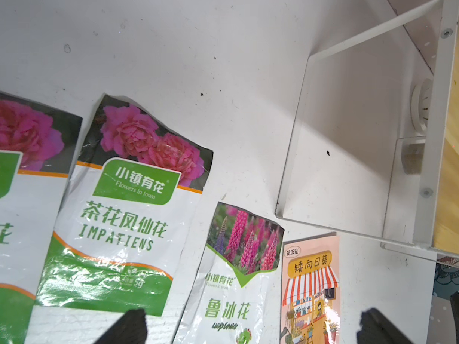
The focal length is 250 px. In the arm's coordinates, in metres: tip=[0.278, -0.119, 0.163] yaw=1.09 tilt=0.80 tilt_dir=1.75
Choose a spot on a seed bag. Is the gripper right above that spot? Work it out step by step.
Seed bag: at (141, 172)
Spot straight below the gripper: (140, 240)
Error right in the picture ≈ 0.000 m
Error up in the picture ≈ 0.053 m
Picture right, in the arm's axes = (cos(yaw), sin(yaw)) = (cos(1.09), sin(1.09)) = (0.462, 0.887)
Picture up, in the arm's axes = (-sin(yaw), cos(yaw)) = (-0.887, 0.462)
Move = error right × picture right + error up × picture up = 0.000 × (0.462, 0.887) + 0.053 × (-0.887, 0.462) = (-0.047, 0.024) m
Goal = tip + move = (0.278, -0.119) + (-0.047, 0.024) = (0.231, -0.095) m
Length of the move = √((-0.047)² + 0.024²) = 0.053 m
Lined up (within 0.02 m)? 0.053 ≥ 0.02, so no
